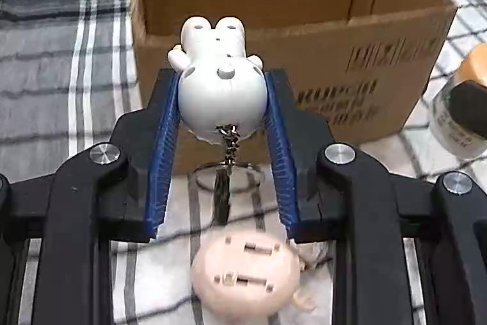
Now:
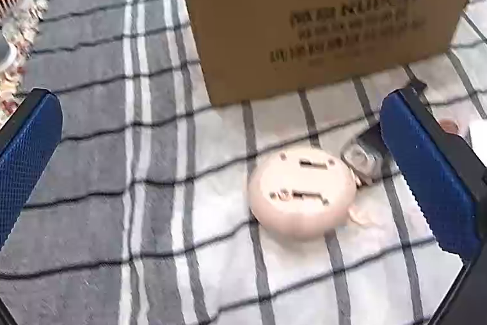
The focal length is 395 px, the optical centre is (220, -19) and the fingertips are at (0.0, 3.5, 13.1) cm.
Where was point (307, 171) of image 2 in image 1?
[252, 257]
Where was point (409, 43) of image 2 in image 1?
[362, 128]
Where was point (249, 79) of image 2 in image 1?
[196, 155]
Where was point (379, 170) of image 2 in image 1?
[324, 255]
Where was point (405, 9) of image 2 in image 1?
[363, 98]
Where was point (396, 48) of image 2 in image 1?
[348, 132]
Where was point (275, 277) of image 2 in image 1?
out of view
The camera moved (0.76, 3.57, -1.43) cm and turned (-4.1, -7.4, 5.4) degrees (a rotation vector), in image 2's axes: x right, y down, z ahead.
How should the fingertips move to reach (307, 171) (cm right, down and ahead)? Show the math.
Match in image 1: (252, 257)
Lens distortion: too large to triangulate
Estimated depth ≈ 23.2 cm
Right of the camera ≈ 5.7 cm
Down from the camera ≈ 12.4 cm
Offset = (right, down, depth) − fingertips = (5.7, 12.4, 23.2) − (0.0, 3.5, 13.1) = (5.7, 8.9, 10.1) cm
Is that point where the fingertips would close? no
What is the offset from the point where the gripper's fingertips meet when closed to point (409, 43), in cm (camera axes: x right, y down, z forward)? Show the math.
Match in image 1: (362, 128)
Lens distortion: too large to triangulate
Estimated depth ≈ 30.9 cm
Right of the camera ≈ 16.3 cm
Down from the camera ≈ 5.4 cm
Offset = (right, down, depth) − fingertips = (16.3, 5.4, 30.9) − (0.0, 3.5, 13.1) = (16.3, 1.9, 17.8) cm
Is that point where the fingertips would close? no
